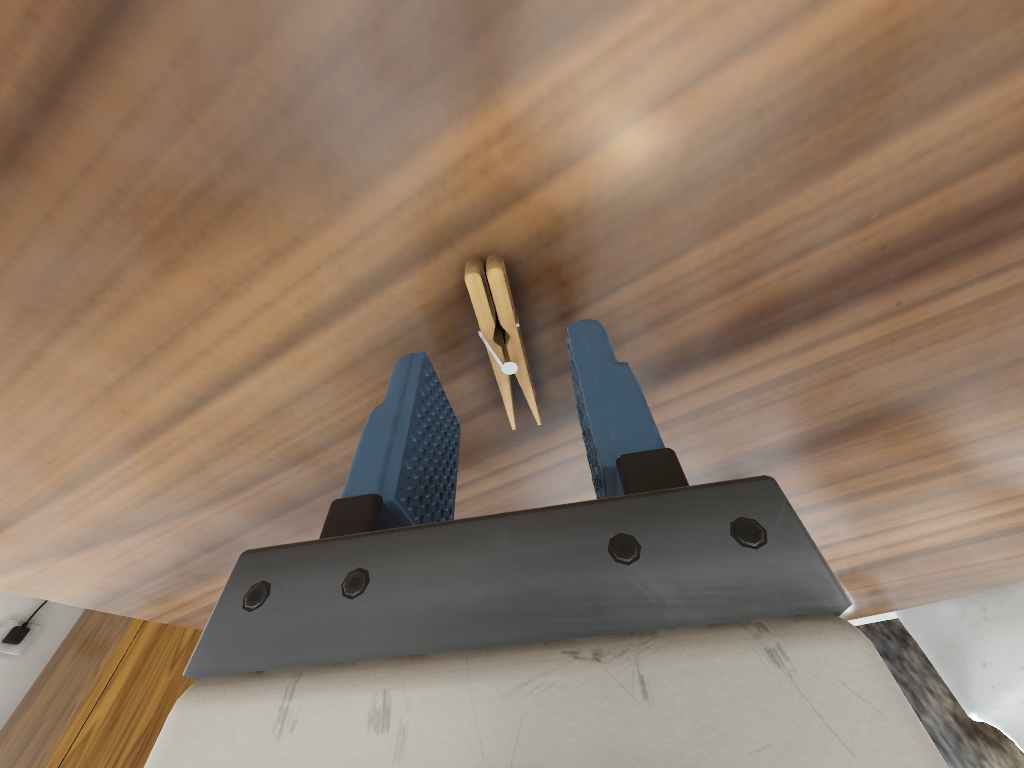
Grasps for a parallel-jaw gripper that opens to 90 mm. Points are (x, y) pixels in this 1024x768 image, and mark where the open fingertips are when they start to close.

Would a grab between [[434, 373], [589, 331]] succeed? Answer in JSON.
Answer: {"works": true}

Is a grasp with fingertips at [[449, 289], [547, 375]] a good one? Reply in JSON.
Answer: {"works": false, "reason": "slips"}

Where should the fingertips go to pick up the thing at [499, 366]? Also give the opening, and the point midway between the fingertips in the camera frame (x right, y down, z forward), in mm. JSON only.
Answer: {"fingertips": [[461, 356], [554, 339]], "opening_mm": 35, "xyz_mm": [-2, -13, 145]}

